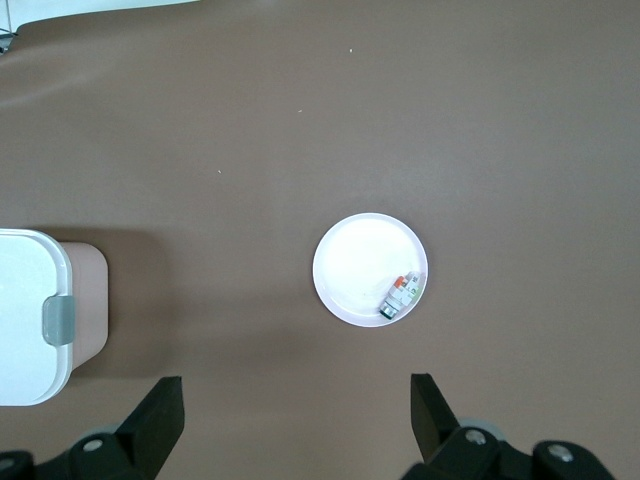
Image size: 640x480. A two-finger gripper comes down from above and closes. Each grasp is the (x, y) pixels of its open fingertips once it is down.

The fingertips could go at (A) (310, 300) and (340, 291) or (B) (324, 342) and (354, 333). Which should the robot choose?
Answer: A

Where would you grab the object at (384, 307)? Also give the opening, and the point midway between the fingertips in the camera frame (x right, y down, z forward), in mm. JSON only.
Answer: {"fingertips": [[383, 283], [400, 322]], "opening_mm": 71, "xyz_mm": [114, 101, 633]}

